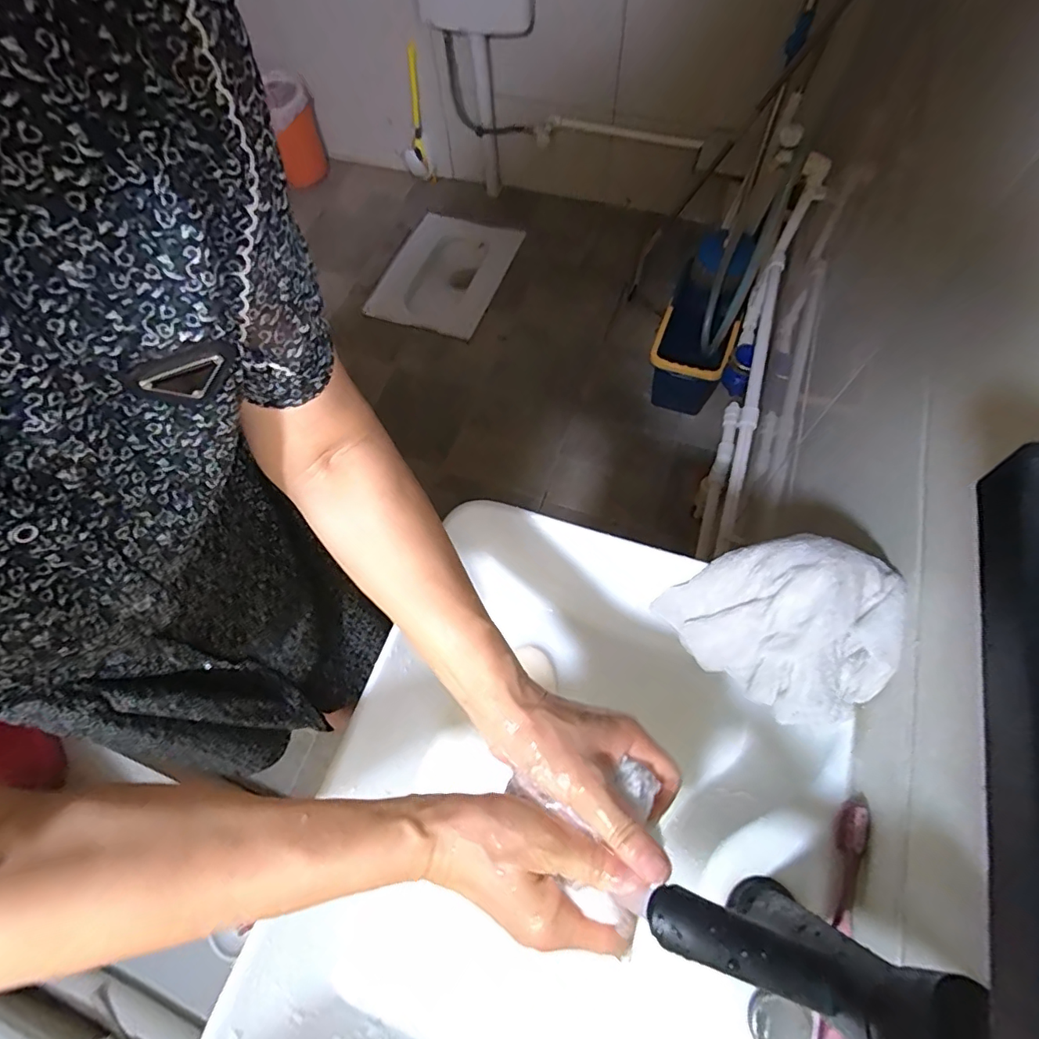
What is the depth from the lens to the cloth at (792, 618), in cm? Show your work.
Edges: (650, 611), (905, 611)
Physical size parallel to the image plane ~ 20.7 cm
Size in the image = 905 - 650 = 255 px
Focal length ~ 520 px
Distance = focal length * physical size / size in the image = 520 * 20.7 / 255 = 42.2 cm
